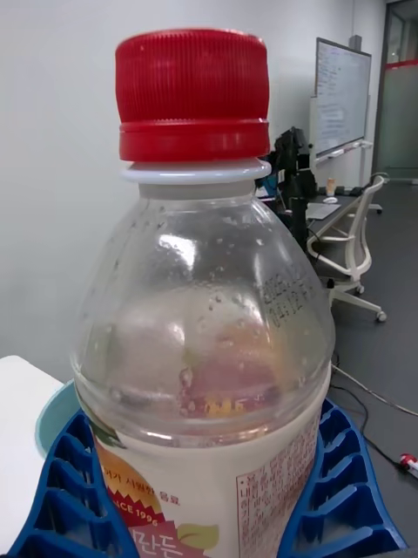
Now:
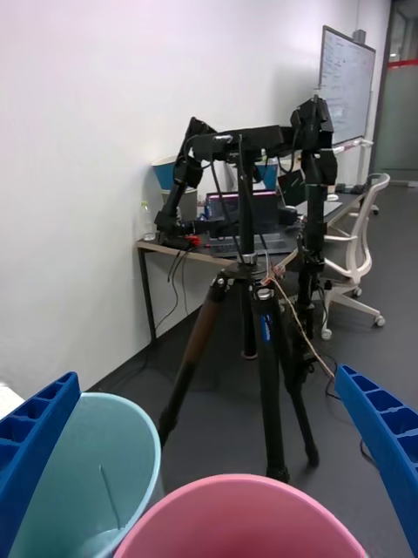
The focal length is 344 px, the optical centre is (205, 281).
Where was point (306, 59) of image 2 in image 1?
[302, 68]
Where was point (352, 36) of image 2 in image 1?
[347, 43]
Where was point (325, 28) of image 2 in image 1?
[318, 39]
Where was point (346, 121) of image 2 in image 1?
[344, 125]
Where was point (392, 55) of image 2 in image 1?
[391, 56]
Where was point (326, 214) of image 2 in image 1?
[324, 216]
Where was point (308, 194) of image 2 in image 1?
[291, 206]
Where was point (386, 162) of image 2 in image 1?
[388, 161]
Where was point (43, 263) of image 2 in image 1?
[65, 272]
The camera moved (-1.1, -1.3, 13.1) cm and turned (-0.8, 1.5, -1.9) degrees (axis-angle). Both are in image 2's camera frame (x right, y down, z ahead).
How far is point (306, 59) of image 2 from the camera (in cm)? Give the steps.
Match in image 1: (302, 68)
Lens distortion: small
Without the rotation = (302, 68) rotated by (0.8, -1.5, 1.9) degrees = (300, 66)
Disparity in y = 66 − 59 = 7 px, too small to triangulate
Depth ≈ 304.9 cm
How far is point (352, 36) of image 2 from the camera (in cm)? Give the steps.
Match in image 1: (347, 43)
Lens distortion: too large to triangulate
Depth ≈ 395.7 cm
